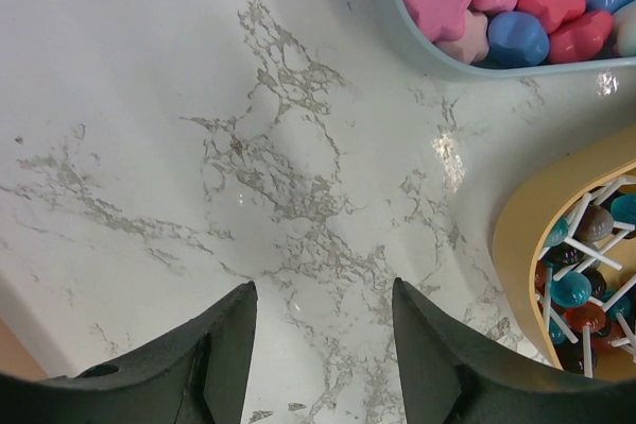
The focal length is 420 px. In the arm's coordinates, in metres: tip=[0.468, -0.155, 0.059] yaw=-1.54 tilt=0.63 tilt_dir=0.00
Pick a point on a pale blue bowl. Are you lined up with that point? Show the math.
Pale blue bowl: pixel (405, 39)
Where the gripper would land if lowered straight down: (321, 255)
Gap right in the image ≈ 0.033 m
Gap up in the image ≈ 0.090 m
Image right, in the arm's axes = (cos(yaw), sin(yaw)) = (cos(-1.54), sin(-1.54)) = (0.031, -1.000)
Image up, in the arm's axes = (-sin(yaw), cos(yaw)) = (1.000, 0.031)
Move = gap right × image right + gap up × image up = 0.033 × (0.031, -1.000) + 0.090 × (1.000, 0.031) = (0.091, -0.030) m
Goal = tip + move = (0.468, -0.155) + (0.091, -0.030) = (0.559, -0.185) m
Length of the move = √(0.091² + (-0.030)²) = 0.096 m
Lined up (within 0.02 m)? 0.096 ≥ 0.02, so no
